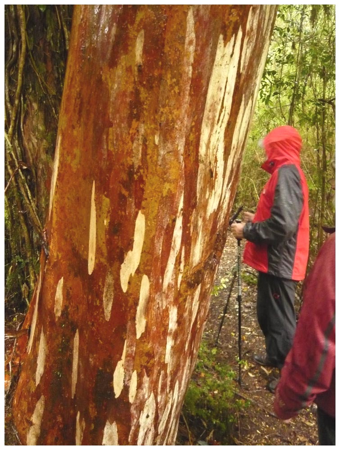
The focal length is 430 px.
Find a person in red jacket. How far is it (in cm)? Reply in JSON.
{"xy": [278, 242], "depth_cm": 272.2}
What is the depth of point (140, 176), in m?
1.542
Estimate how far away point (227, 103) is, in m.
1.604
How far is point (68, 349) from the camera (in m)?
1.736
